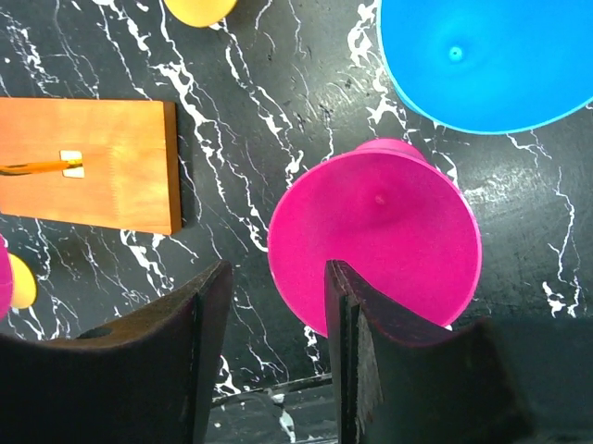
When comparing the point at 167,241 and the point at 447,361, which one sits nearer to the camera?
the point at 447,361

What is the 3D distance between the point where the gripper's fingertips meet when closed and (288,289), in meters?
0.01

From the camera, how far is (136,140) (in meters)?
0.32

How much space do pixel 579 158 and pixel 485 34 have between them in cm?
12.8

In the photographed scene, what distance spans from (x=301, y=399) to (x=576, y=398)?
38.1 centimetres

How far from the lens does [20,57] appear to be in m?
0.35

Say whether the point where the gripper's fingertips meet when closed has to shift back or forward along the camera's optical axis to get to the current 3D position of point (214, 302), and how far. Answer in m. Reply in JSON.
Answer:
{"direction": "back", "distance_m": 0.038}

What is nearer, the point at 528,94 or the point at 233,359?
the point at 528,94

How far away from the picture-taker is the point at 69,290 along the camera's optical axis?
16.54 inches

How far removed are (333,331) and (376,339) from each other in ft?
0.18

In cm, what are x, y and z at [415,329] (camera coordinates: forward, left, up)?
(7.5, -2.4, -2.2)

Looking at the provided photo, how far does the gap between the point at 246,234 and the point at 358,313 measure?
25.9 cm

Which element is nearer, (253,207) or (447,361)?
(447,361)

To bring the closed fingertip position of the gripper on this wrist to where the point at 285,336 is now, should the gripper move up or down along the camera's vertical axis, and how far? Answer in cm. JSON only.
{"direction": "down", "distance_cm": 9.2}

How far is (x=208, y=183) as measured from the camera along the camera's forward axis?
33.6cm

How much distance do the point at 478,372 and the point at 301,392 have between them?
36.9 centimetres

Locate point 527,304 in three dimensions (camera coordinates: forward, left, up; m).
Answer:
(0.289, -0.185, -0.064)

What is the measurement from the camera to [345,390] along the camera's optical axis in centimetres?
9.8

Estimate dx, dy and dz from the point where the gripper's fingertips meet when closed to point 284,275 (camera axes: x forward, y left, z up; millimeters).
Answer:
(10, -3, -5)

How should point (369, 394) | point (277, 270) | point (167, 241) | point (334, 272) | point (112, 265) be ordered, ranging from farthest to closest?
1. point (112, 265)
2. point (167, 241)
3. point (277, 270)
4. point (334, 272)
5. point (369, 394)

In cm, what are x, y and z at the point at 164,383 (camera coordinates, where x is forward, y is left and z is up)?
(6.7, 2.5, -2.9)

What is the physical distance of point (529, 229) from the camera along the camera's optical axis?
0.902 feet

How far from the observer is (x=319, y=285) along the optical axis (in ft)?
0.57

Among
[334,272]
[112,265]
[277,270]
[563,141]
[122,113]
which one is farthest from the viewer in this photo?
[112,265]

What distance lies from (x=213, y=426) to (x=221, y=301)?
0.37m

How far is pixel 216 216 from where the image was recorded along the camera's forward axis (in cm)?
34.3

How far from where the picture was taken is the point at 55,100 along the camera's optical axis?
33.1 cm
